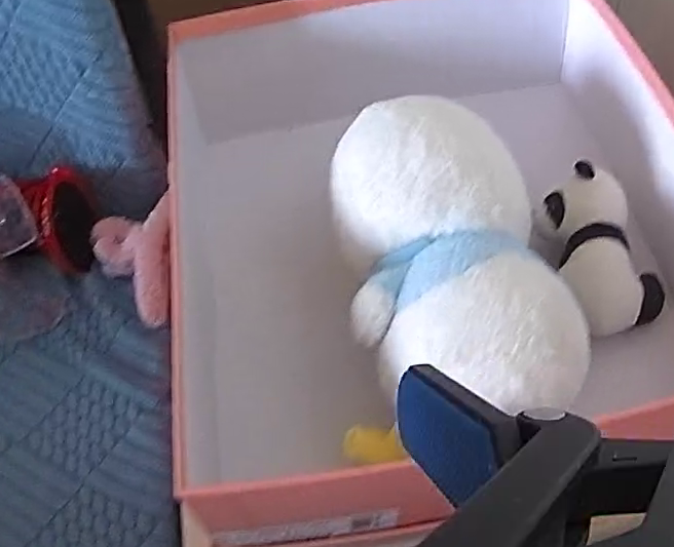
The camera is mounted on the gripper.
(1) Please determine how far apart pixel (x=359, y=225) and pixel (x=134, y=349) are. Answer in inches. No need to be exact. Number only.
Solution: 7
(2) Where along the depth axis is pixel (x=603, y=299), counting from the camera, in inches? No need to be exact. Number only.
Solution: 17
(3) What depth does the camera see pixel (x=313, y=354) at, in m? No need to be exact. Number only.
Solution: 0.44
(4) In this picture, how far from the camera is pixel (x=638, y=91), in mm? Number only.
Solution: 438
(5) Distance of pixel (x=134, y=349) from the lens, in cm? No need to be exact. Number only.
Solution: 48
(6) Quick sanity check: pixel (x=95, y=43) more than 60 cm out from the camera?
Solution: No
